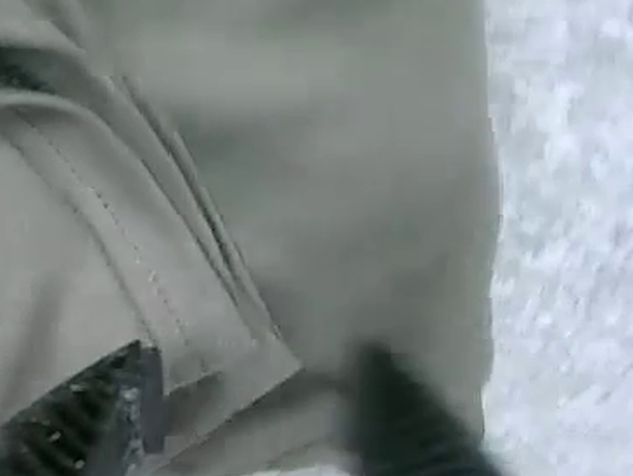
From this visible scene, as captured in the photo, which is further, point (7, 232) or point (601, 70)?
point (601, 70)

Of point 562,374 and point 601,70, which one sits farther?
point 562,374

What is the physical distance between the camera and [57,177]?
153mm

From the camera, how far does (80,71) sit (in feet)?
0.474

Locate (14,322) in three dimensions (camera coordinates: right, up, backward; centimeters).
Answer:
(-6.3, -1.8, -15.7)

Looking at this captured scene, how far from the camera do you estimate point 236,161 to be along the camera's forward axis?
16.1cm

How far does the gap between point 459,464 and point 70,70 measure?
9.7 cm

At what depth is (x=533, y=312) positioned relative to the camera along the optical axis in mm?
221

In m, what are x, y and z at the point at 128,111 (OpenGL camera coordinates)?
(-0.036, 0.025, -0.149)

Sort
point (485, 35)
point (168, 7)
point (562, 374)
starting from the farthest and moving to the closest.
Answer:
point (562, 374)
point (485, 35)
point (168, 7)

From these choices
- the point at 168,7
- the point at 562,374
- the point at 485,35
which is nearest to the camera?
the point at 168,7

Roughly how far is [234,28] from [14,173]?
0.052 metres

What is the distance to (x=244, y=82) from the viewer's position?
155 millimetres

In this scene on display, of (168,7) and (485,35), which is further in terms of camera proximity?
(485,35)

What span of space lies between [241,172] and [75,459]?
77mm

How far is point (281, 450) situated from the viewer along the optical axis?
19.7cm

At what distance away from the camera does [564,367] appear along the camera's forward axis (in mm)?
233

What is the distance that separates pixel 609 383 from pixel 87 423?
0.582 ft

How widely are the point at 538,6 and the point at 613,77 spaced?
2.8 centimetres

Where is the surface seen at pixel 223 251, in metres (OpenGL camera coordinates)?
(-0.020, -0.003, -0.168)

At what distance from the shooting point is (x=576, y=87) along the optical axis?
0.195 metres

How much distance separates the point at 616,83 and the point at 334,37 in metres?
0.078

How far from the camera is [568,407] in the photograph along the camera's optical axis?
24.0cm
